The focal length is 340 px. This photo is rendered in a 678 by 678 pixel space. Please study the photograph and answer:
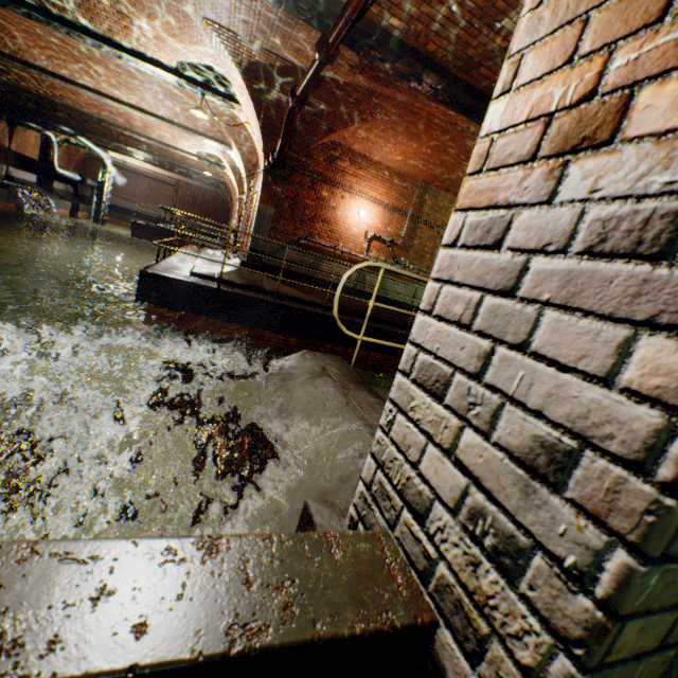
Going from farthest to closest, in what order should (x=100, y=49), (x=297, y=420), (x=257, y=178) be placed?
(x=257, y=178), (x=100, y=49), (x=297, y=420)

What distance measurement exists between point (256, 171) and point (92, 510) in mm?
12964

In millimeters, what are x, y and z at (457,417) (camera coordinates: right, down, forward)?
(267, 178, 765)

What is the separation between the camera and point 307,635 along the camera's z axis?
1.96ft

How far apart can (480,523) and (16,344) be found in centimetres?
1786

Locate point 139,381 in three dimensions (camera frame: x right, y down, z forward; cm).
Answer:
(-440, 95, 747)

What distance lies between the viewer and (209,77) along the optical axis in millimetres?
7992

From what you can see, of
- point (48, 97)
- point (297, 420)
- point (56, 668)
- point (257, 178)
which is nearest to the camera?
point (56, 668)

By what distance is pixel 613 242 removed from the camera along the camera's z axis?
0.54m

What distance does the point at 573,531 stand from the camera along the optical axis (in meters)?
0.51

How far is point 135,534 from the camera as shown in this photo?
1.36m

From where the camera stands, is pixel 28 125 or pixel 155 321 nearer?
pixel 155 321

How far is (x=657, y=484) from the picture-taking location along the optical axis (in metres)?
0.43

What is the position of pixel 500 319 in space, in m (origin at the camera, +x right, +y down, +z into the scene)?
(0.34, -0.04, 0.71)

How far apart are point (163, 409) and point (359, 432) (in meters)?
1.33

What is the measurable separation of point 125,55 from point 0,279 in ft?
58.9

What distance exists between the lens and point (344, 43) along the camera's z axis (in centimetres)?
500

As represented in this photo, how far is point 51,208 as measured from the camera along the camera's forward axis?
24156 mm

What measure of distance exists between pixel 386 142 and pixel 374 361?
587 centimetres

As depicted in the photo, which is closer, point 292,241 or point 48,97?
point 292,241

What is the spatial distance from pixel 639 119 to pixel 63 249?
36246mm

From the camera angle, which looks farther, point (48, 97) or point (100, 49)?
point (48, 97)

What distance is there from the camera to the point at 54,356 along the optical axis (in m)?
13.1
